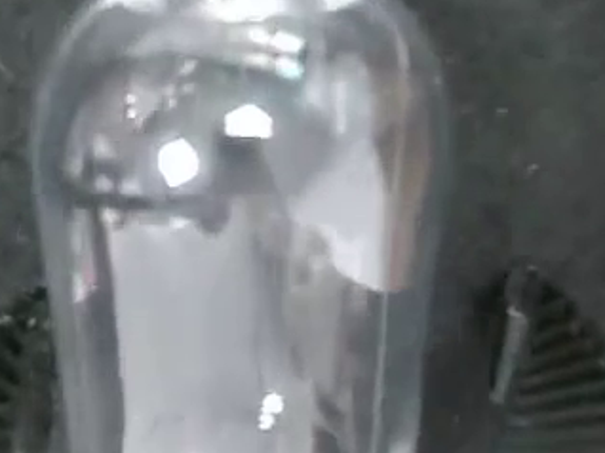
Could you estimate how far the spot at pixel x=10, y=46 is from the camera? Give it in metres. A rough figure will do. 0.10 m
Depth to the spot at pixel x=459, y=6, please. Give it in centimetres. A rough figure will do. 10 cm
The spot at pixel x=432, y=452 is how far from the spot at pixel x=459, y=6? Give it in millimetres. 62 mm
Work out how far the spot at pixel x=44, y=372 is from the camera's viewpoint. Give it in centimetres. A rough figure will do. 10 cm
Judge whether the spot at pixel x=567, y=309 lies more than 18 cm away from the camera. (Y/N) N
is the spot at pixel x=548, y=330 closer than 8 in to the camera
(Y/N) Y
